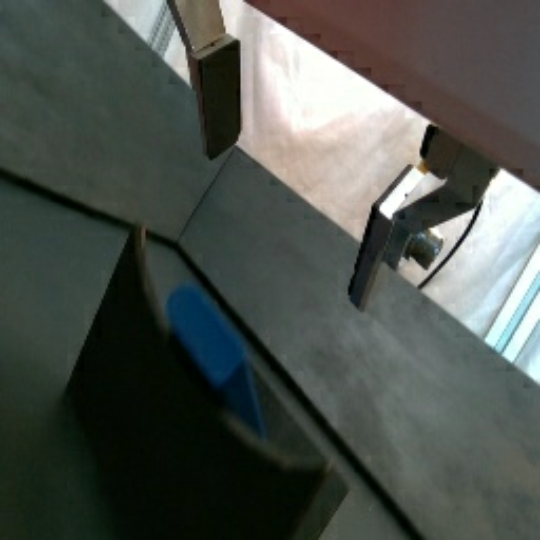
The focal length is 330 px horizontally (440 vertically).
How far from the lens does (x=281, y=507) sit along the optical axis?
0.10m

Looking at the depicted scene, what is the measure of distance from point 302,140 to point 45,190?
451mm

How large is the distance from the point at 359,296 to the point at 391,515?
0.766ft

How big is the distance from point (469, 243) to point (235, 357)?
491 mm

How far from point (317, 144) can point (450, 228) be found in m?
0.26

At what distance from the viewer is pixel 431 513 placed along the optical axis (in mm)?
281

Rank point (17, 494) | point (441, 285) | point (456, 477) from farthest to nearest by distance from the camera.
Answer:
point (441, 285)
point (456, 477)
point (17, 494)

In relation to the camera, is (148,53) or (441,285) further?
(441,285)

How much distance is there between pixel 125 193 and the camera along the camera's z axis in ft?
1.30

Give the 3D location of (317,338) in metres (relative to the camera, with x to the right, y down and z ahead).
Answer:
(0.061, 0.057, 0.376)

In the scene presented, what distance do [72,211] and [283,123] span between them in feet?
1.45

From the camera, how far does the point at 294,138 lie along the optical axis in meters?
0.65

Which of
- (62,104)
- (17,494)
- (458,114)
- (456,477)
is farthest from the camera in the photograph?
(62,104)

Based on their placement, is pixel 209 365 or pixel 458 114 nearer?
pixel 458 114

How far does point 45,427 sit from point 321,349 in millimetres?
276

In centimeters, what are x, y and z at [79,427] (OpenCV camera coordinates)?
(-8.8, 5.5, 15.6)

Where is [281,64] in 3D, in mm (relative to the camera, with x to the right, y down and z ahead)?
(37, -326, 687)

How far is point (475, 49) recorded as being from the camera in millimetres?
62

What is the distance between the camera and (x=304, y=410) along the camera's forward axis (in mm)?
339

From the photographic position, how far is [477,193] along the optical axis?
86mm

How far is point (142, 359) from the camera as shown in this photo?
14.4 cm

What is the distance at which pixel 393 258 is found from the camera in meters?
0.11

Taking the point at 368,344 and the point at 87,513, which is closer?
the point at 87,513
